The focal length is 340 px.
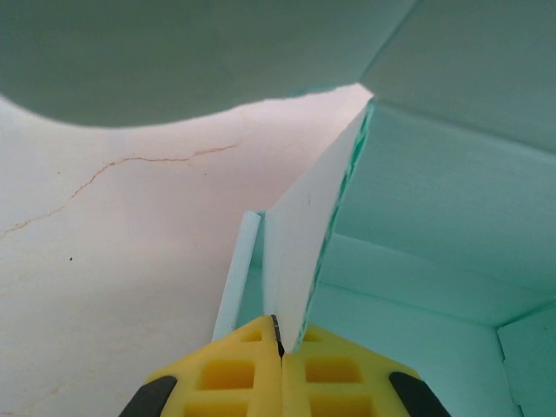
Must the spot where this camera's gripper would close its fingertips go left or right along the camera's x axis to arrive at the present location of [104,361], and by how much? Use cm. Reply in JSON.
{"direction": "left", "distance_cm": 6.9}

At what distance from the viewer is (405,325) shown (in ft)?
0.56

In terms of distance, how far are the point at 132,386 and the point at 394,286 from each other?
4.75 inches

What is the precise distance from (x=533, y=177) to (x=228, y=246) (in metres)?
0.13

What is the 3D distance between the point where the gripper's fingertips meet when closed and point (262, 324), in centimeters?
1.2

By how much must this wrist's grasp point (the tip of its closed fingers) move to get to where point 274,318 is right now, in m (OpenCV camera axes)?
(-0.003, -0.006, -0.005)

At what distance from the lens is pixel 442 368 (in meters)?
0.16

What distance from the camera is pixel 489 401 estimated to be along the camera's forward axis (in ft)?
0.53

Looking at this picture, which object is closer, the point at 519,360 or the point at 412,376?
the point at 412,376

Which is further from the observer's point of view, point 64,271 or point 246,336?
point 64,271

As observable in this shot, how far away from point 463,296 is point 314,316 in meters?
0.07

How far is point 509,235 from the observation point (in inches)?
4.46

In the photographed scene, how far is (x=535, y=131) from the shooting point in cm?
7.7

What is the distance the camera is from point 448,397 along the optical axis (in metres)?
0.16

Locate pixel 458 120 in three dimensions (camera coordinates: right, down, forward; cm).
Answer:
(4.2, -2.0, 7.9)

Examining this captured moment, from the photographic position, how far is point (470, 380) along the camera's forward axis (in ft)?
0.54

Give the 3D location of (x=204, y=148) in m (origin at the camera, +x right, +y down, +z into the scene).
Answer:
(-0.043, -0.034, 0.198)

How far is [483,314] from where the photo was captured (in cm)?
17.1

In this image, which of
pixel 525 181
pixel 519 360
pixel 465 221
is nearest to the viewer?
pixel 525 181

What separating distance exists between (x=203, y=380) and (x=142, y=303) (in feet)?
0.31

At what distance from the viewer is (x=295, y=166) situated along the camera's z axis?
0.21m

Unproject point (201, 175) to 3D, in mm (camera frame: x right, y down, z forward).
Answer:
(-42, -18, 188)

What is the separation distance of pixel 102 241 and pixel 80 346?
1.77 inches

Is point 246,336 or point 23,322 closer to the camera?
point 246,336

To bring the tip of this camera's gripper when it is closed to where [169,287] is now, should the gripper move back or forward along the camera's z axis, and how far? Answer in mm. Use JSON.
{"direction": "forward", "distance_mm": 59}

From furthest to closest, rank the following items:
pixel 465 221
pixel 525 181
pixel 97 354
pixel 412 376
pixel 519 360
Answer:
pixel 519 360
pixel 97 354
pixel 465 221
pixel 525 181
pixel 412 376

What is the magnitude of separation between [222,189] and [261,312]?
0.07 meters
